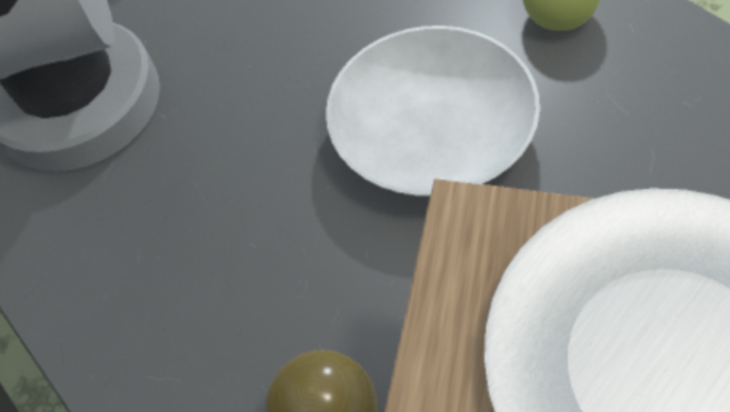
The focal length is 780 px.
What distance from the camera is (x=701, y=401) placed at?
313mm

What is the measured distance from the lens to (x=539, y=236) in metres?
0.346

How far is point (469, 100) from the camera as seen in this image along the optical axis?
24.07 inches

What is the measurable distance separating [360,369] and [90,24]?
0.966 ft

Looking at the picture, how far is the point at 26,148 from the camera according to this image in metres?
0.603

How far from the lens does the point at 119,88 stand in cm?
62.0

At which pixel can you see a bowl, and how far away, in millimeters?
(432, 109), 611 millimeters

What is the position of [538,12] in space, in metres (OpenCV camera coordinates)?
(0.139, -0.156, 0.613)

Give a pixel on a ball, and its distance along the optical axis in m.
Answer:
(321, 407), 0.439 m

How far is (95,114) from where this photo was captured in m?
0.609

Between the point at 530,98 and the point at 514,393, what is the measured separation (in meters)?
0.309

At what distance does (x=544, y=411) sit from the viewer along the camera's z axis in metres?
0.312

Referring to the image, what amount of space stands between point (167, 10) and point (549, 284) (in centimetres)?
50.1

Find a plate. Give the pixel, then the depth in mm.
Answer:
(693,380), 318 mm

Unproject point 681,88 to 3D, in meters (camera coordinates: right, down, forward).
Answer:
(0.248, -0.092, 0.597)

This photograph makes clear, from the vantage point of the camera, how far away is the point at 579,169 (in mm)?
571
